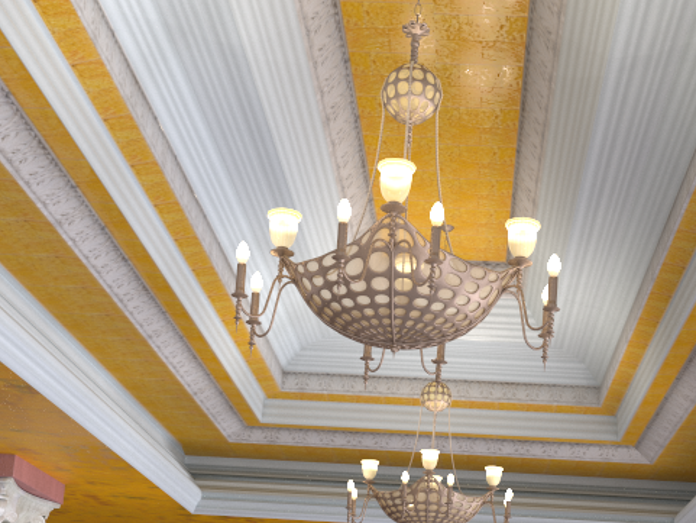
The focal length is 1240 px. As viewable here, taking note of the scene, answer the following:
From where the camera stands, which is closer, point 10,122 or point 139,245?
point 10,122

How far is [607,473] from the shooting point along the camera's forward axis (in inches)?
395

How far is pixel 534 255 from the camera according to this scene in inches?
321

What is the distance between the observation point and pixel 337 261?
3938 mm

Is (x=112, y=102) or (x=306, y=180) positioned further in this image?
(x=306, y=180)

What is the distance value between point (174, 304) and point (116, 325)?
0.39 meters

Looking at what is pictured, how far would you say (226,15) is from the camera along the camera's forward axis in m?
5.40

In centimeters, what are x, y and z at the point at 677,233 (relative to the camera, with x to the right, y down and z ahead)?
(163, -13, 621)

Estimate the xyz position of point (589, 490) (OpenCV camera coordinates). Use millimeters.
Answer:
(2044, 1916, 10266)

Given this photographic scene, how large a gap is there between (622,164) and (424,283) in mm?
2924

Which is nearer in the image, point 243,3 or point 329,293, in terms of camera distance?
point 329,293

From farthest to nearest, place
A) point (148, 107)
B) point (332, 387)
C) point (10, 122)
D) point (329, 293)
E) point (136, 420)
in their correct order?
point (332, 387) > point (136, 420) > point (148, 107) > point (10, 122) > point (329, 293)

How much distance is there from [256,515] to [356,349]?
66.7 inches

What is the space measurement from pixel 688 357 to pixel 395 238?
13.0ft

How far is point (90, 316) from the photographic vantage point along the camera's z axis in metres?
7.16

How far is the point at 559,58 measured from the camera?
5993 mm

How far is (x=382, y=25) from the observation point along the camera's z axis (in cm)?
630

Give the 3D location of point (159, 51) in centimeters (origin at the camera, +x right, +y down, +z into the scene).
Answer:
(-79, -86, 556)

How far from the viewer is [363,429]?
31.7ft

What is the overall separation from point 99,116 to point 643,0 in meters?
2.28

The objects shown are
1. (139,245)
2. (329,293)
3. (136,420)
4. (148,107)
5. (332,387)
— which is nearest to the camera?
(329,293)

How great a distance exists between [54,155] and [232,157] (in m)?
1.31

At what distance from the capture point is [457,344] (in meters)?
9.26
